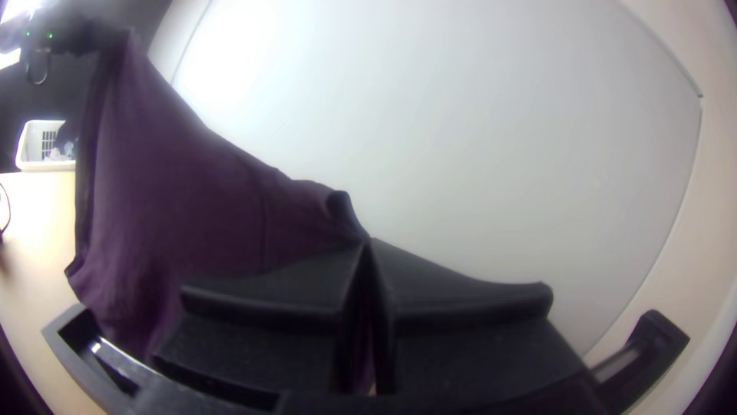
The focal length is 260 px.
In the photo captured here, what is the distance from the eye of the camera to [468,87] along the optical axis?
0.55m

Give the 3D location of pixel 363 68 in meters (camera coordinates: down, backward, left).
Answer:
(-0.271, -0.622, 0.015)

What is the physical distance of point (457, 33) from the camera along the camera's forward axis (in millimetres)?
553

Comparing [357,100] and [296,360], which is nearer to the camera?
[296,360]

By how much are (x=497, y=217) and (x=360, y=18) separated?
0.61 meters

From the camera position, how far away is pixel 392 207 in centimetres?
60.6

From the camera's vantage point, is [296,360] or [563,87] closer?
[296,360]

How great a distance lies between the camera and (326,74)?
65.1cm

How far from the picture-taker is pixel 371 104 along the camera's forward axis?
0.62m

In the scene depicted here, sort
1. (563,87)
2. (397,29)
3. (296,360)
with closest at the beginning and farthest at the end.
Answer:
(296,360), (563,87), (397,29)

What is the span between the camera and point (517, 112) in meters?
0.52

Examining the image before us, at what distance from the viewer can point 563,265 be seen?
485mm

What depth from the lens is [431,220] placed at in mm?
581

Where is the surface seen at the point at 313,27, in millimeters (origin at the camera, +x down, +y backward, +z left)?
(-431, -665, 161)

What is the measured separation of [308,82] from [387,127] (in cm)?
25.6

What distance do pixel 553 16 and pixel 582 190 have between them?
0.46 m

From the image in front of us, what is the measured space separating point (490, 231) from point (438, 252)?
0.425 ft
